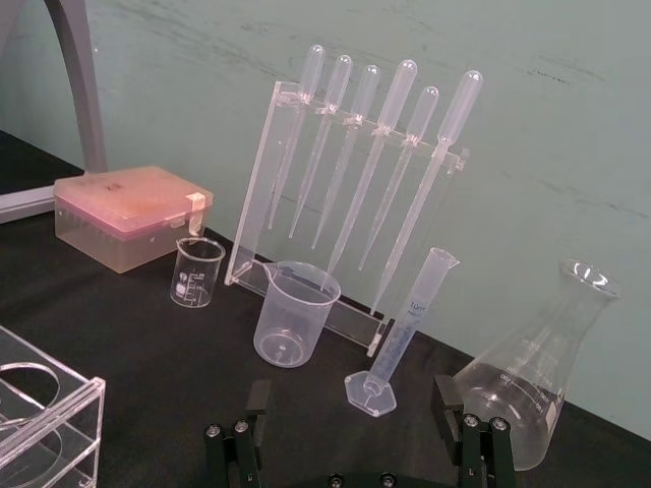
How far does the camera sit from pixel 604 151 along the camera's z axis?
0.567 meters

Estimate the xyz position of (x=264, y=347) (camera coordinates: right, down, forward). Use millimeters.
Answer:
(-50, 76, 313)

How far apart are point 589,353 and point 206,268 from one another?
0.646m

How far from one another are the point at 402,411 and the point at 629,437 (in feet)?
0.810

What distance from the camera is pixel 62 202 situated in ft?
1.117

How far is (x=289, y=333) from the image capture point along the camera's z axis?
0.999 feet

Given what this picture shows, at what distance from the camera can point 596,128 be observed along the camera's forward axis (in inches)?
22.05

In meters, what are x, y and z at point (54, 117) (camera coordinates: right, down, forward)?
(-0.574, -0.278, 0.828)

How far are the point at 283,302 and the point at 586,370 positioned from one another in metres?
0.626

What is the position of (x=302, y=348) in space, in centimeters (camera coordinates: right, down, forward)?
(-2.1, 7.7, 31.3)

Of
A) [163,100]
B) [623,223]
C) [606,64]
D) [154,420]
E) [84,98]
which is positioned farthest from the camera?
[163,100]

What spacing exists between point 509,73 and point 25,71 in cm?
91.9

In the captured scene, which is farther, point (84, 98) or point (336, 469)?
point (84, 98)

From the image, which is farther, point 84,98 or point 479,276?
point 479,276

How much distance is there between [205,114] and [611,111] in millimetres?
631

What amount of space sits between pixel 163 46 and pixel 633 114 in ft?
2.423

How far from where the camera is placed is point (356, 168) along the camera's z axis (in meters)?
0.642

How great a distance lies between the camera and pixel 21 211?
360mm

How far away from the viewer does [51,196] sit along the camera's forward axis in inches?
15.22

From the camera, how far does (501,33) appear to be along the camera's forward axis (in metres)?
0.550

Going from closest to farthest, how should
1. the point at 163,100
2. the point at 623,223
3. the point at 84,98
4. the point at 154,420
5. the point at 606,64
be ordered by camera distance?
the point at 154,420
the point at 84,98
the point at 606,64
the point at 623,223
the point at 163,100

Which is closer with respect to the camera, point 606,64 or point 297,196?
point 606,64

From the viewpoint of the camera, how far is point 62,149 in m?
0.849
